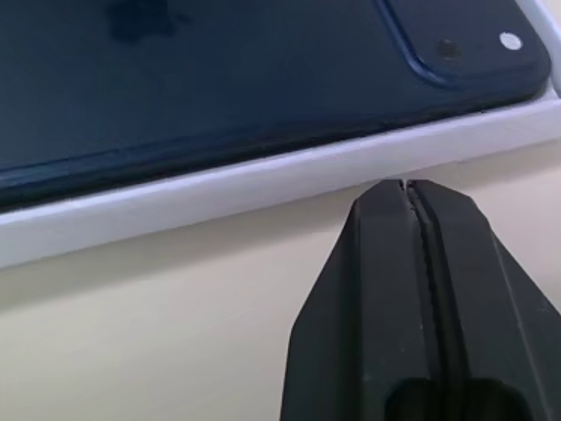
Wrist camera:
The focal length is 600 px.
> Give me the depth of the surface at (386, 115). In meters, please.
0.144 m
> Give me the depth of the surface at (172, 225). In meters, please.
0.142 m
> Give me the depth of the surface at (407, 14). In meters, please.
0.165 m
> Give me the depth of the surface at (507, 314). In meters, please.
0.063 m
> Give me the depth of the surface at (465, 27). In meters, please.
0.166 m
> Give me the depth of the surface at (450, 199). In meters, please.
0.080 m
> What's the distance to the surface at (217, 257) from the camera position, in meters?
0.144 m
